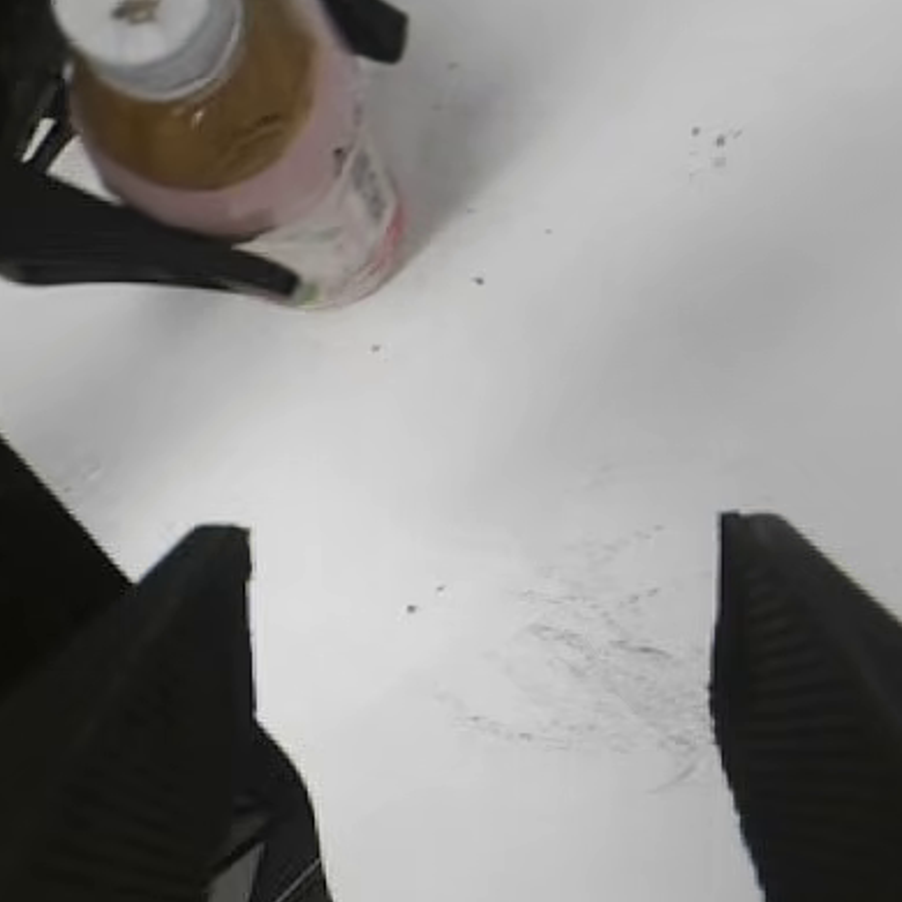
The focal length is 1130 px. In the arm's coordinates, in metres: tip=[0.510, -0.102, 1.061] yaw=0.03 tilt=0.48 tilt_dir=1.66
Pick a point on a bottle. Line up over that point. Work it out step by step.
Bottle: at (246, 123)
Where the gripper would land: (493, 480)
Gap right in the image ~ -0.049 m
Gap up in the image ~ 0.080 m
Image right, in the arm's axes = (cos(yaw), sin(yaw)) = (cos(0.03), sin(0.03)) = (1.000, 0.030)
Image up, in the arm's axes = (-sin(yaw), cos(yaw)) = (-0.030, 1.000)
Move = gap right * image right + gap up * image up = -0.049 * (1.000, 0.030) + 0.080 * (-0.030, 1.000) = (-0.051, 0.079) m
New position = tip + move = (0.510, -0.102) + (-0.051, 0.079) = (0.459, -0.023) m
Distance to move = sqrt((-0.051)**2 + 0.079**2) = 0.094 m
Lined up already (within 0.02 m)? 0.094 >= 0.02, so no
